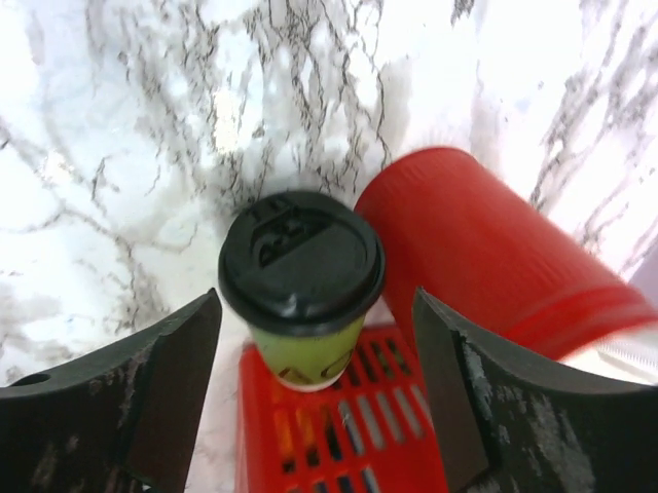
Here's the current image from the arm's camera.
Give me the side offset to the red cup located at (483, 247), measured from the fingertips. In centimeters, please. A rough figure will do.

right by 8 cm

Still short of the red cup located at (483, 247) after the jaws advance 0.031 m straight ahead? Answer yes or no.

yes

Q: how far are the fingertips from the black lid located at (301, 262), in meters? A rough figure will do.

0.06 m

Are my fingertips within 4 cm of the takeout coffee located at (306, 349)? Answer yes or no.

no

